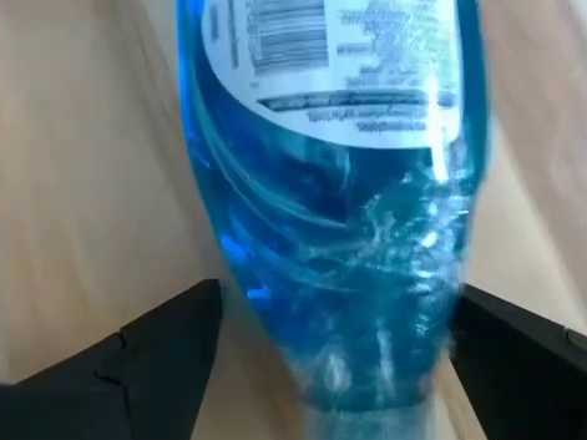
Prompt: the white printed label less than 2 centimetres from the end effector fingertips
[A] No
[B] Yes
Response: A

Prompt: Give the straight-line distance between the bottle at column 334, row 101 and the tool tip.
[A] 5.2 centimetres
[B] 8.1 centimetres
[C] 3.4 centimetres
[D] 12.5 centimetres
Response: A

